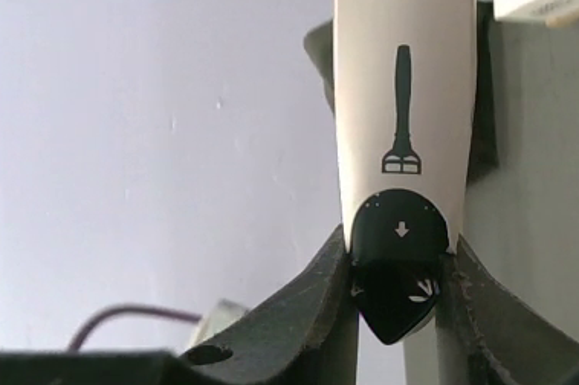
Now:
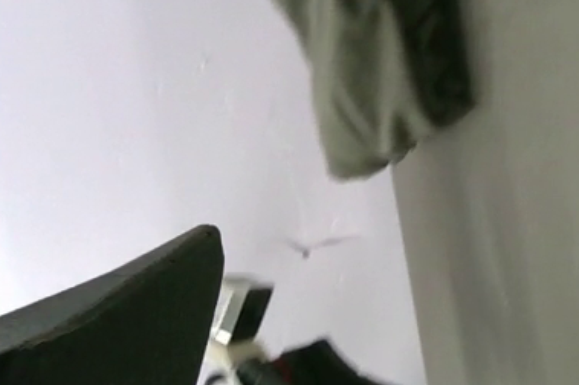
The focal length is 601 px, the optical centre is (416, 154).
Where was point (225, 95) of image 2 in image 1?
[235, 138]
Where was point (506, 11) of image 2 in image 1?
[541, 83]
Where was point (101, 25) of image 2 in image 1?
[123, 60]
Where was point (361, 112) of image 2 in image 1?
hidden
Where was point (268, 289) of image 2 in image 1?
hidden
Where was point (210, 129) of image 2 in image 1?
[217, 169]
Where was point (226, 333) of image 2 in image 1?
hidden
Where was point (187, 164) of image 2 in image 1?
[190, 202]
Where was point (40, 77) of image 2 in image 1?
[57, 104]
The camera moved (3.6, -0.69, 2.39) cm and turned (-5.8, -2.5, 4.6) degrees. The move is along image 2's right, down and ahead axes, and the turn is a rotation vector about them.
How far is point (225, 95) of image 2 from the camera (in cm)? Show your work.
Match in image 1: (235, 138)
Lens distortion: small
Without the rotation = (235, 138) rotated by (5.8, 2.5, -4.6) degrees = (259, 91)
Parallax in x = 259 - 225 = 34 px
Pixels from centre = 259 - 416 = -157 px
Depth = (focal length · move right - pixels from centre · move ahead) / parallax = (601 · 3.6 - (-157) · 2.39) / 34 = (2163.6 - (-375.23)) / 34 = 2538.83 / 34 = 74.7 cm
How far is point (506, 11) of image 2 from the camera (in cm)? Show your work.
Match in image 1: (541, 83)
Lens distortion: small
Without the rotation = (541, 83) rotated by (5.8, 2.5, -4.6) degrees = (562, 8)
Parallax in x = 562 - 506 = 56 px
Pixels from centre = 562 - 416 = 146 px
Depth = (focal length · move right - pixels from centre · move ahead) / parallax = (601 · 3.6 - 146 · 2.39) / 56 = (2163.6 - 348.94) / 56 = 1814.66 / 56 = 32.4 cm
